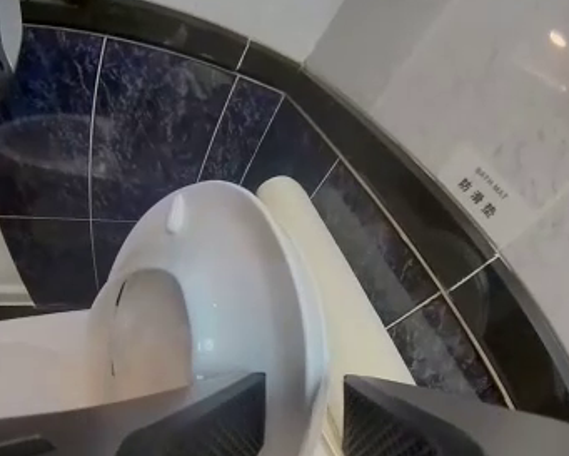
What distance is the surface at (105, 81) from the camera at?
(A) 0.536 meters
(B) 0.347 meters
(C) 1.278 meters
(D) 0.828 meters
(B)
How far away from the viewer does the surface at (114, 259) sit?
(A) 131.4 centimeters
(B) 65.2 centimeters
(B)
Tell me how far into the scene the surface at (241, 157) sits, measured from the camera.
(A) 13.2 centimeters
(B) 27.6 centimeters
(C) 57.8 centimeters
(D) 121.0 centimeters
(C)
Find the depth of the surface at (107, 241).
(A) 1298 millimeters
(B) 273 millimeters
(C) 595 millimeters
(C)
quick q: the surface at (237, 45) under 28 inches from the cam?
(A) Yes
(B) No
(A)
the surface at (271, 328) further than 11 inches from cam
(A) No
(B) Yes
(A)
